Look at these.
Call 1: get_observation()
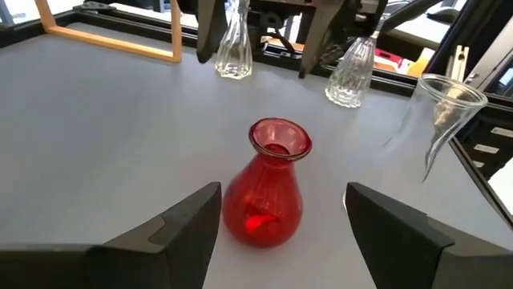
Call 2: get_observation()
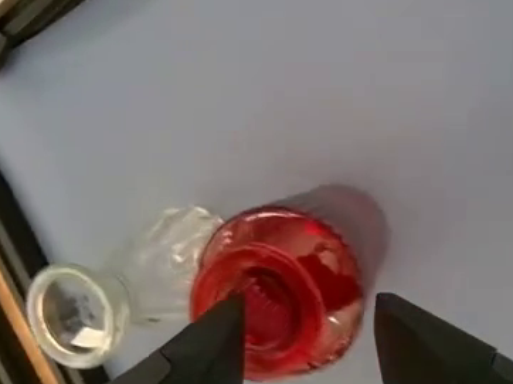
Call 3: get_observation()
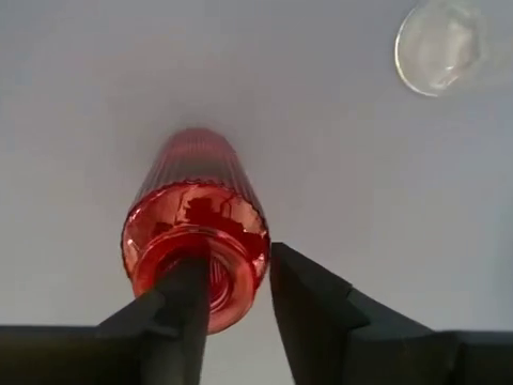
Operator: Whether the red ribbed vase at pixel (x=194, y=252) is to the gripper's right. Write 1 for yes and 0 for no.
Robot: 0
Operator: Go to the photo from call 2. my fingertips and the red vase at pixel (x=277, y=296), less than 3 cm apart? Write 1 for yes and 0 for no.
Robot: 1
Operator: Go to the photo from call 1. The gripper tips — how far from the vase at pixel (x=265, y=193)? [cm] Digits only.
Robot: 6.8
